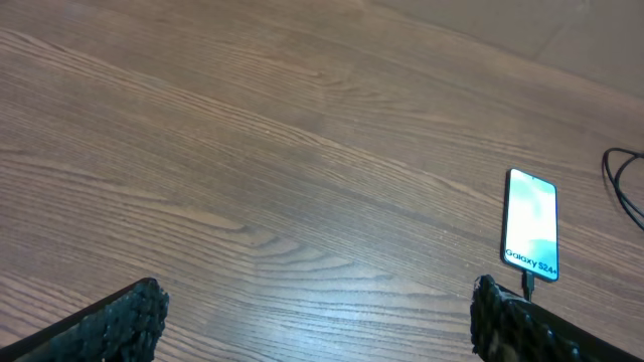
What's the remaining forward stroke to the phone at pixel (530, 240) (m)?
0.288
How far is the phone at pixel (530, 240) laterally from where the fingertips are (m)? Count left as positive.
-0.281
